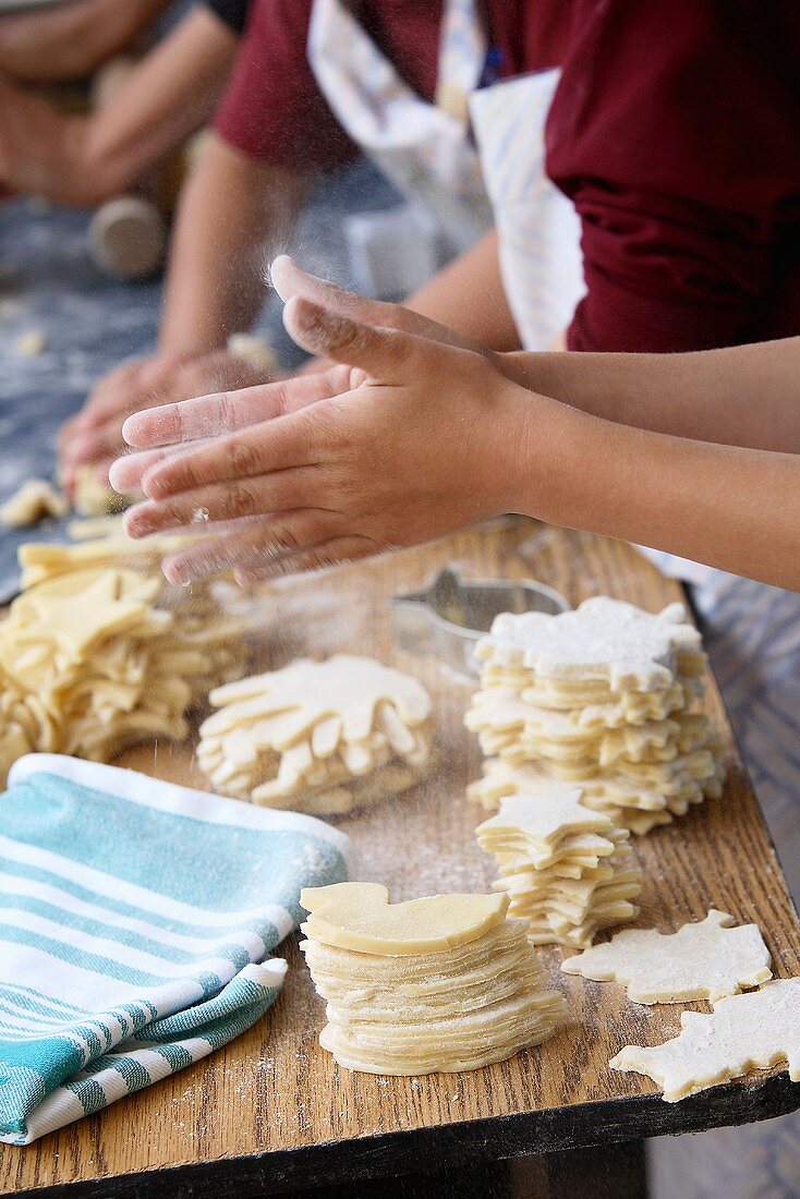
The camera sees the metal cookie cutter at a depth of 806 mm.
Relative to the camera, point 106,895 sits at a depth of 648 mm.
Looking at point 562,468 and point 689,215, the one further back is point 689,215.
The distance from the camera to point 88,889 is 650 mm.
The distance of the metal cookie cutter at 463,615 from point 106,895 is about 229 mm.
